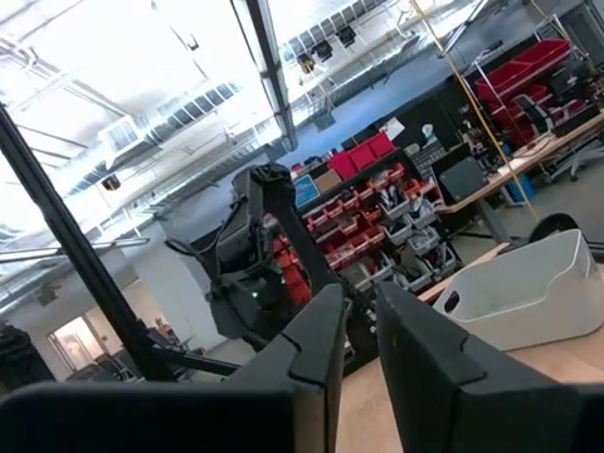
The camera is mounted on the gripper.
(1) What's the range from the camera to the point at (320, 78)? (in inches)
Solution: 175.6 inches
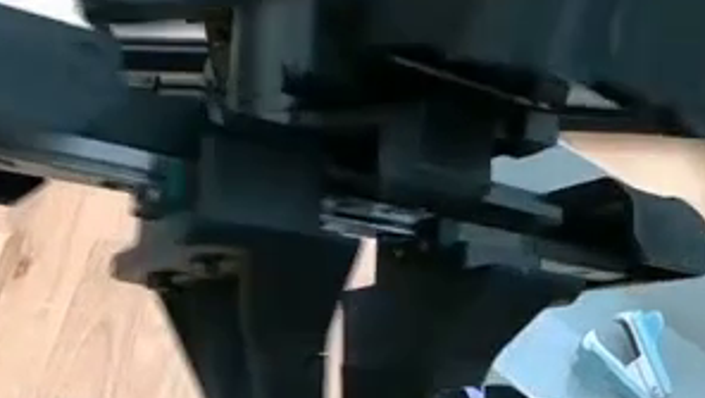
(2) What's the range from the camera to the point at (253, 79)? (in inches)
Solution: 5.9 inches
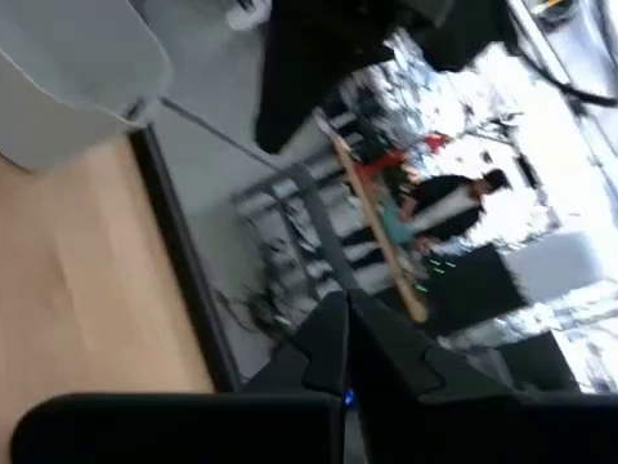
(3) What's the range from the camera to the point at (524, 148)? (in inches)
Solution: 138.7 inches
